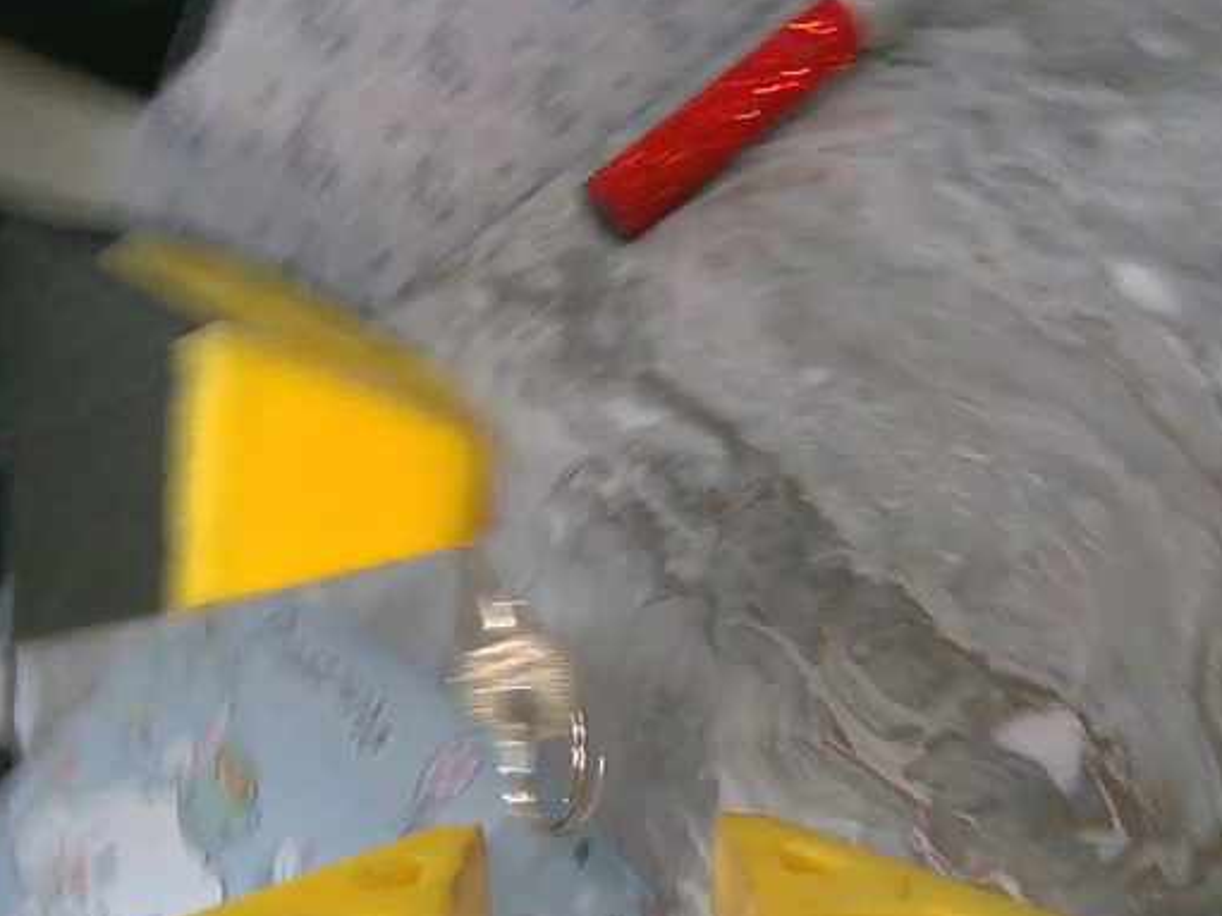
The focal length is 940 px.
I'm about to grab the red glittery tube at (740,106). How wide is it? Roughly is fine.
4 cm
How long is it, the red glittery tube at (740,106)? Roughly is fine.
19 cm
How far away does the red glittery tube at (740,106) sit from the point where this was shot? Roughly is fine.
51 cm
